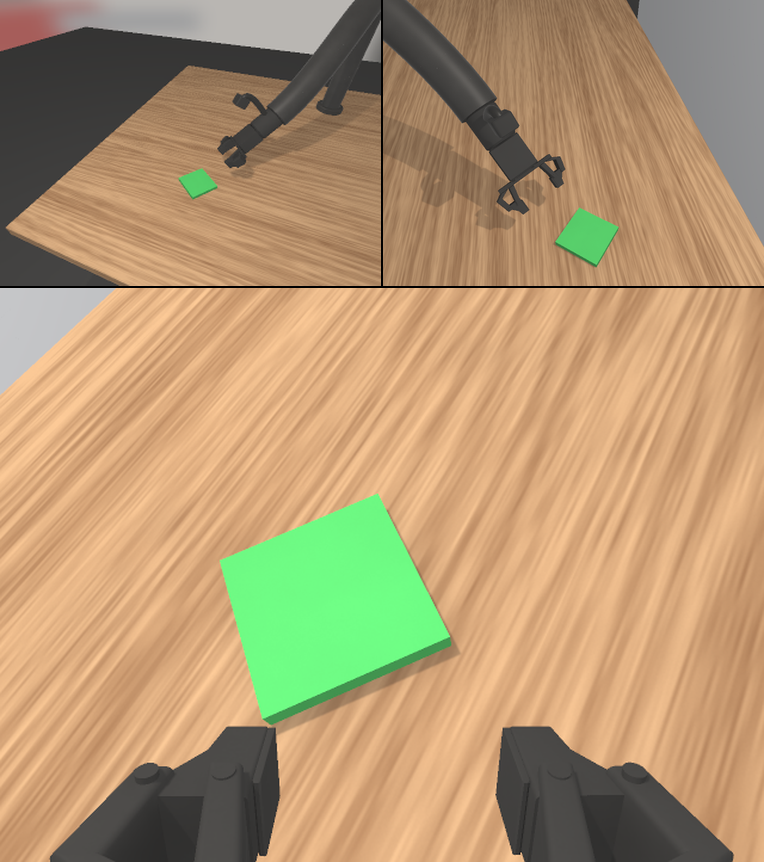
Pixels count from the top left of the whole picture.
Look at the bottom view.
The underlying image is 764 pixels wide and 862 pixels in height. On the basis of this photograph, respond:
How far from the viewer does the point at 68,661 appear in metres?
0.219

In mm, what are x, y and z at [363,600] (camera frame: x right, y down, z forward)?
(-7, 10, 200)

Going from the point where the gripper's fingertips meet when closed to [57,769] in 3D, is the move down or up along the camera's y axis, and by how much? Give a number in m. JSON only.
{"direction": "down", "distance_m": 0.027}

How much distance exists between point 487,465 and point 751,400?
0.368 feet

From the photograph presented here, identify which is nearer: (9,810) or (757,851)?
(757,851)

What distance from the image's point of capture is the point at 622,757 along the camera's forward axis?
0.168m

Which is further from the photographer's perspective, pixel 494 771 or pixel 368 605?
pixel 368 605

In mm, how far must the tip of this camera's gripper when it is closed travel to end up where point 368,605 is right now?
78

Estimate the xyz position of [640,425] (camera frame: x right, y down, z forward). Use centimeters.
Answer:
(11.0, -6.4, 22.8)

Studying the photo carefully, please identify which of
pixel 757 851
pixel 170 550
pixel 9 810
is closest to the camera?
pixel 757 851

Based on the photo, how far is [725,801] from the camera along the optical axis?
0.517 ft

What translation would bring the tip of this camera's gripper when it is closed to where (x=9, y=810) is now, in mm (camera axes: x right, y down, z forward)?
(-135, 40, 65)

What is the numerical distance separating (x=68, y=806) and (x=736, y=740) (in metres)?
0.223

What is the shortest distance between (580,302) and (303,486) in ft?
0.556

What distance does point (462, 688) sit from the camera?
18.7 cm

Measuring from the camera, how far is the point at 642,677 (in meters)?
0.179

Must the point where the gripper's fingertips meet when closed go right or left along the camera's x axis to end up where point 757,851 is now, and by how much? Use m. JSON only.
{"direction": "right", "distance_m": 0.103}

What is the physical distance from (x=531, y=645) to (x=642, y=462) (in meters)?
0.093

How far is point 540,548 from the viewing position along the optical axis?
208 millimetres

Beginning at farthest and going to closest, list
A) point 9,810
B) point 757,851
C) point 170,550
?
point 170,550, point 9,810, point 757,851

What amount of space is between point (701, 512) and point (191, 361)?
26.5 cm

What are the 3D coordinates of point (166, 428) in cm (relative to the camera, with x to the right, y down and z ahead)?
(-11.1, -7.5, 27.8)

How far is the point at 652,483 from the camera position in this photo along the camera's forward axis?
214mm

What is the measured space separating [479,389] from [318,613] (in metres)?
0.134

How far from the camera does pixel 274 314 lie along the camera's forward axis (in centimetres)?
31.0

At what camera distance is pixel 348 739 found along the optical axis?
185mm

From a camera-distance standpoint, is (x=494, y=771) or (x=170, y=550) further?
(x=170, y=550)
